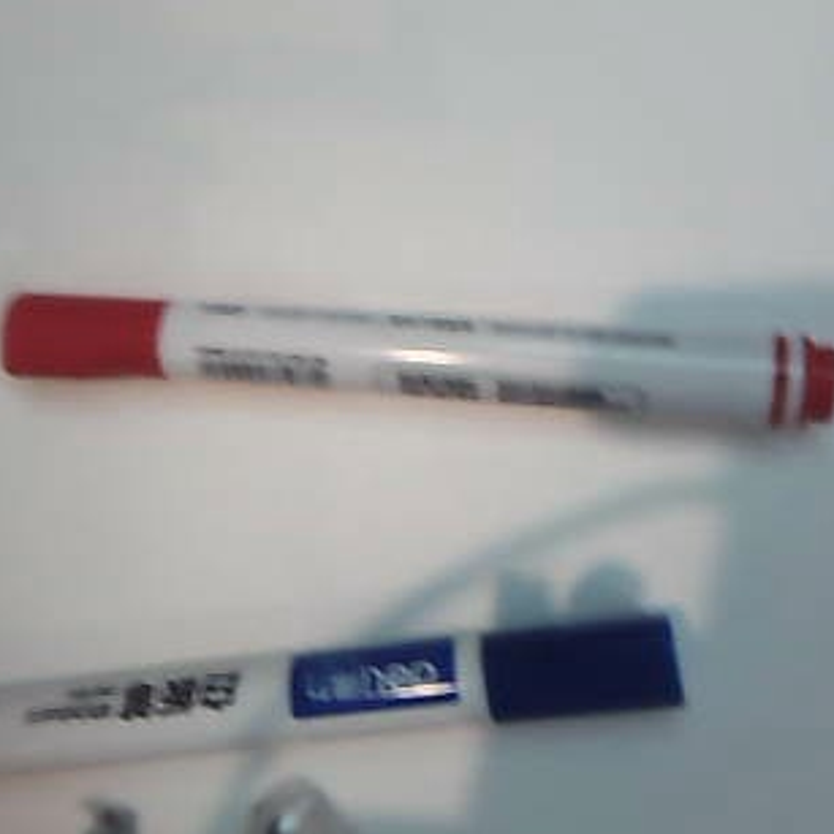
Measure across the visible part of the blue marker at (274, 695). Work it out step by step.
Actual span: about 1.4 cm
Opposite edges: (271, 656), (279, 739)
Span in the image = sqrt((279 - 271)^2 + (739 - 656)^2) = 83 px
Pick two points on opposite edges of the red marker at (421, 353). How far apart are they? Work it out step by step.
Actual span: about 1.5 cm
Opposite edges: (419, 396), (424, 314)
Span in the image = sqrt((424 - 419)^2 + (396 - 314)^2) = 82 px
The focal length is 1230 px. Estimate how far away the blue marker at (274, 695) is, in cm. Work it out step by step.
Distance = focal length * actual span / span in the image = 1230 * 1.4 / 83 = 20.7 cm
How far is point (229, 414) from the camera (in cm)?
23.1
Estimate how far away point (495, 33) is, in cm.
22.5
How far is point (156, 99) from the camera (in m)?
0.24
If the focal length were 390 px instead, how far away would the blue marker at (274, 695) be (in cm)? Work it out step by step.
Distance = focal length * actual span / span in the image = 390 * 1.4 / 83 = 6.6 cm
